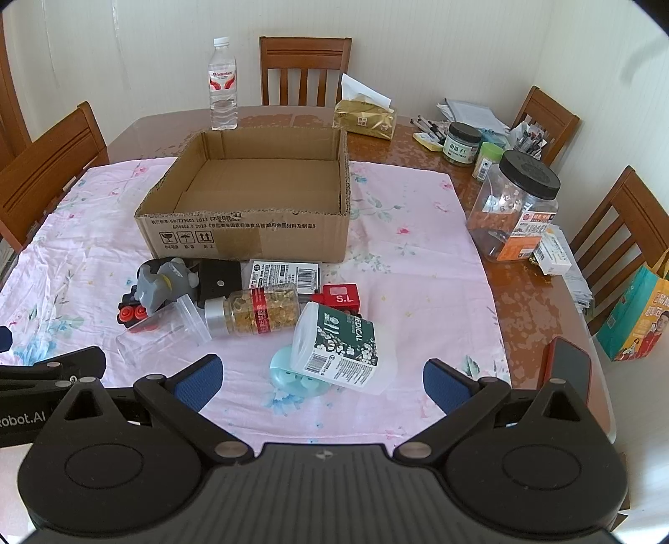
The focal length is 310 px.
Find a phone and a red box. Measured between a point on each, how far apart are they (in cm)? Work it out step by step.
Phone: pixel (565, 361), depth: about 29.7 cm
Red box: pixel (342, 297), depth: about 32.1 cm
Offset across the image: about 29.6 cm
Depth offset = 32.1 - 29.7 = 2.4 cm
Straight-line distance = sqrt(offset across the image^2 + depth offset^2) = sqrt(29.6^2 + 2.4^2) = 29.7 cm
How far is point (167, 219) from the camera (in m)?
0.32
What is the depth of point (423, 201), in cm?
48.3
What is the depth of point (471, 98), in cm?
120.6
